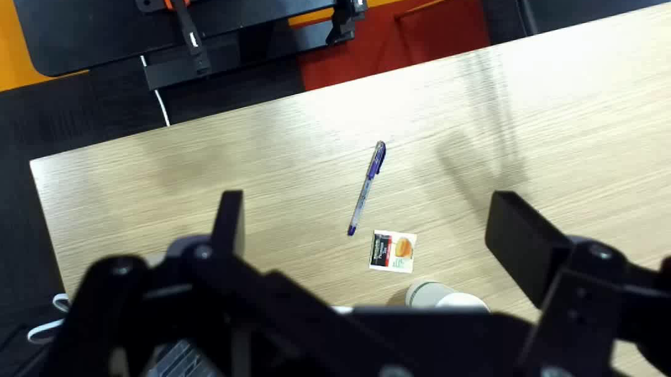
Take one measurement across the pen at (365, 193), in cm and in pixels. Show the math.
True size ≈ 14.4 cm
Endpoints: (351, 236), (383, 142)
Size in pixels = √((383 − 351)² + (236 − 142)²) = 99 px
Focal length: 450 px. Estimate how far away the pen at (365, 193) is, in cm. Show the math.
Distance = focal length × true size ÷ size in pixels = 450 × 14.4 ÷ 99 = 65.5 cm
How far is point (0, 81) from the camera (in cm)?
130.2
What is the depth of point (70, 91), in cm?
133.4
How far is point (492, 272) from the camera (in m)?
0.68
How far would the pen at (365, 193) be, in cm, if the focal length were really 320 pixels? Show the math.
Distance = focal length × true size ÷ size in pixels = 320 × 14.4 ÷ 99 = 46.5 cm
